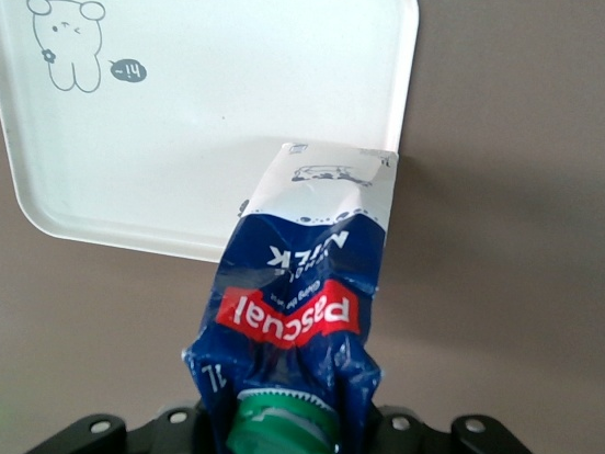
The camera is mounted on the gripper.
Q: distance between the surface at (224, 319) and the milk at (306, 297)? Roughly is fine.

I get 3 cm.

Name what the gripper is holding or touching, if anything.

The gripper appears to be holding a crumpled blue and white Pascual milk carton.

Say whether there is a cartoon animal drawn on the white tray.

Yes, a simple cartoon animal is drawn on the tray.

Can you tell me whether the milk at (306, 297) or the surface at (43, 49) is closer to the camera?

Closer: the milk at (306, 297)

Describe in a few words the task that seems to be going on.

Moving a milk carton at a tray

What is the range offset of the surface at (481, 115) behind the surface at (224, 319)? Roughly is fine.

Roughly 15 cm.

